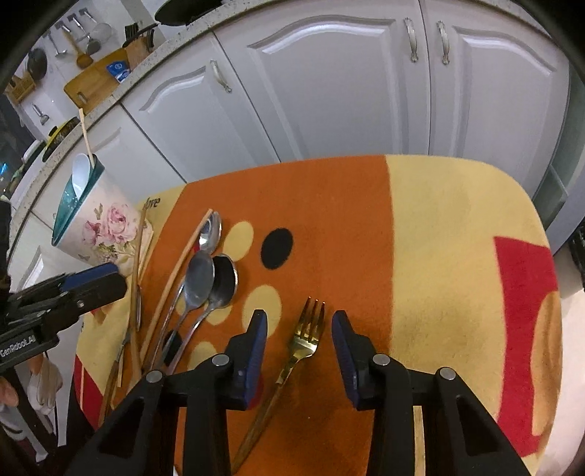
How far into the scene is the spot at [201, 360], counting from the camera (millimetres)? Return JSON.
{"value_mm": 151}
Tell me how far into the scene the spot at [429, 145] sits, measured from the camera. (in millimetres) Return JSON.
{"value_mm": 457}
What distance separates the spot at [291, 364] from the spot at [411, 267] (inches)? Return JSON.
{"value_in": 3.9}
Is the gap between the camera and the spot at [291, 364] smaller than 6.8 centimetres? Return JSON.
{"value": false}
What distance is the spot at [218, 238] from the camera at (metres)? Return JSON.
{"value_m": 0.195}
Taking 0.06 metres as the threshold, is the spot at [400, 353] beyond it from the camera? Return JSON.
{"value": true}
